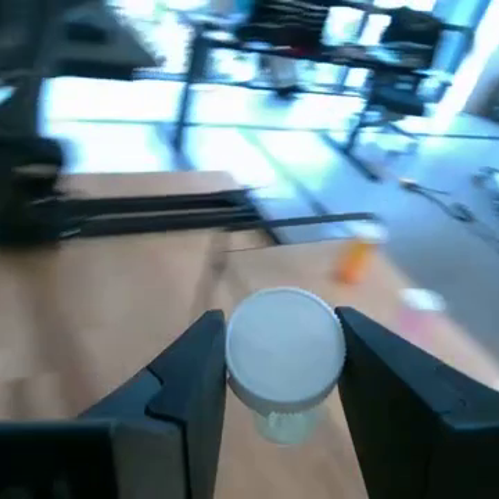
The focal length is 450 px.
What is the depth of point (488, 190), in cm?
358.0
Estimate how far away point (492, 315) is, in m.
2.24
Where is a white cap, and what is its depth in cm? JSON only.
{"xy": [283, 327], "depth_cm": 9.6}
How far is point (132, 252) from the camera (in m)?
0.64
